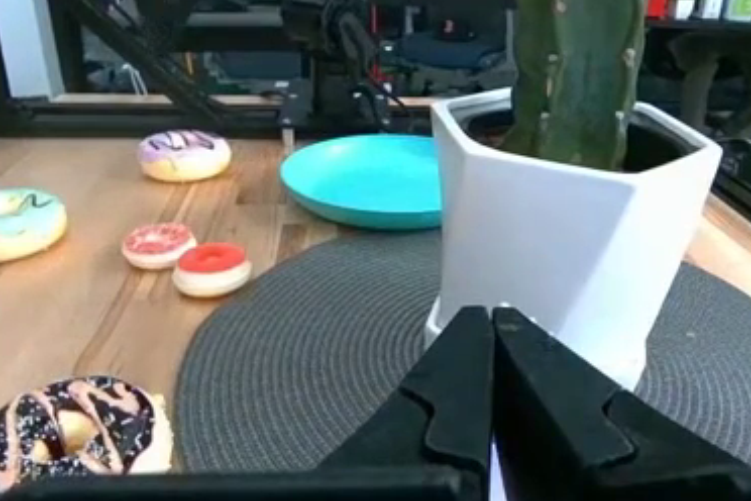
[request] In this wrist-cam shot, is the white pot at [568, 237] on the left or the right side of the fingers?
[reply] Right
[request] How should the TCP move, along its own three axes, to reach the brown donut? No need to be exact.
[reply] Left 0.16 m, down 0.13 m, forward 0.14 m
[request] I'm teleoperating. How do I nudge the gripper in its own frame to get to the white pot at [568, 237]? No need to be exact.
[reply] Right 0.05 m, down 0.05 m, forward 0.18 m
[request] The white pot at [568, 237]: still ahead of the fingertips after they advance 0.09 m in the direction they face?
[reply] Yes
